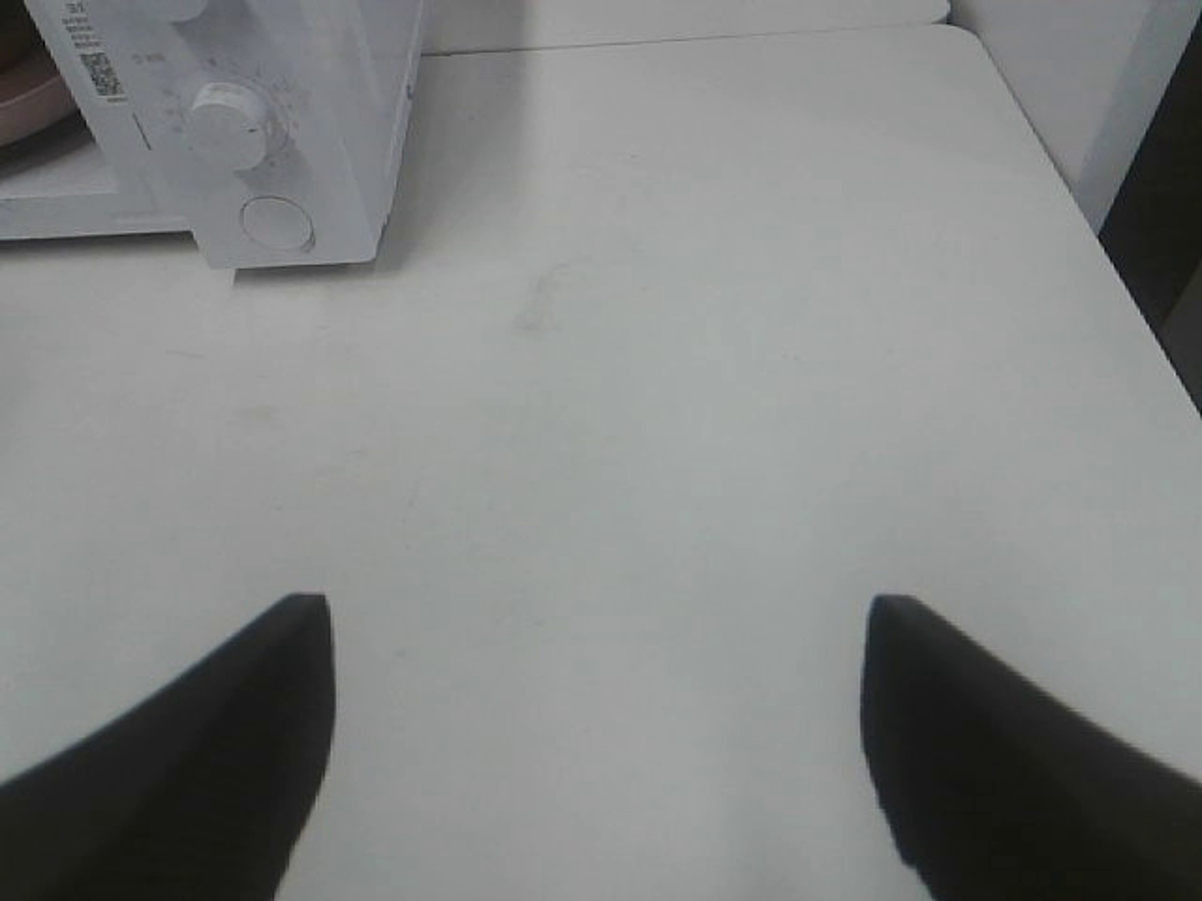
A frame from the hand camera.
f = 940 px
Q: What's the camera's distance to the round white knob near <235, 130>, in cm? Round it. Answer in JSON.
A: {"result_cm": 43}
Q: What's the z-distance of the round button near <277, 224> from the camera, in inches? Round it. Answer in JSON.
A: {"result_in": 20}
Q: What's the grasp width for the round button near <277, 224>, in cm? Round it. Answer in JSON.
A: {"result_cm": 4}
